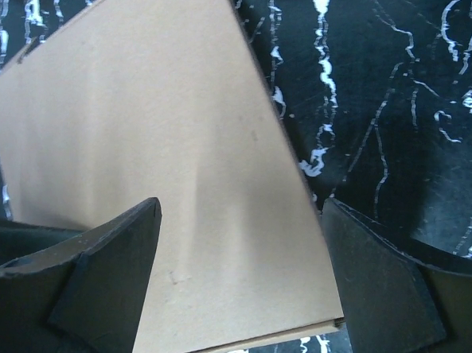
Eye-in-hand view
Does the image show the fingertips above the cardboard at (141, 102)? No
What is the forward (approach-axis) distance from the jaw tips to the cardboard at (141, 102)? ~3.6 inches
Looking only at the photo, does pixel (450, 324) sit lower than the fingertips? Yes
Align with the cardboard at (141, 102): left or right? Left
